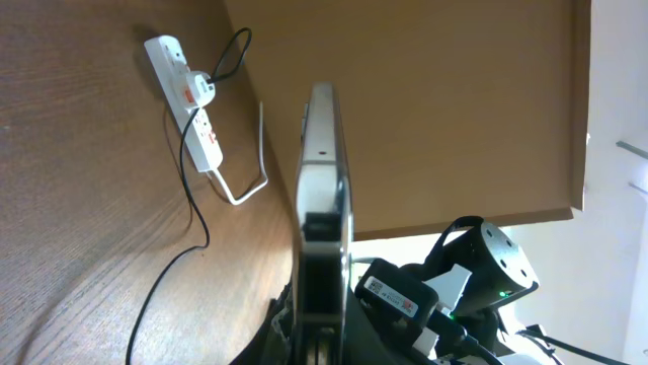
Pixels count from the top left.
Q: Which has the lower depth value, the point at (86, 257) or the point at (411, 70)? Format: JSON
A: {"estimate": "point at (86, 257)"}
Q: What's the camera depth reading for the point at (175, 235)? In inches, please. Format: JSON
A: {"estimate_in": 17.4}
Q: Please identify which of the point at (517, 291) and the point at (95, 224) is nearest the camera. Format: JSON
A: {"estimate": "point at (517, 291)"}
